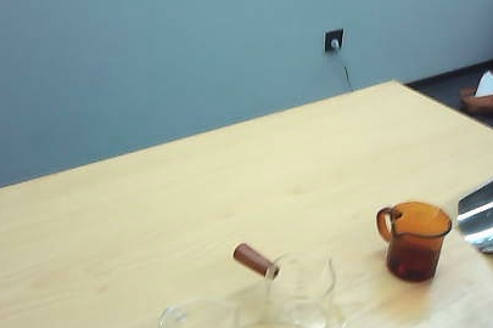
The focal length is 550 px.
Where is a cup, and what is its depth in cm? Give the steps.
Location: (414, 227)
Endpoints: (408, 202), (427, 278)
Apparent size = √((427 − 408)² + (278 − 202)²) = 78 px
Actual size ≈ 7.7 cm
Depth = focal length × actual size / apparent size = 550 × 7.7 / 78 = 54.3 cm
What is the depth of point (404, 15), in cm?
250.3
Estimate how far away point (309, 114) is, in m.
0.853
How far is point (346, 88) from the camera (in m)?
2.526
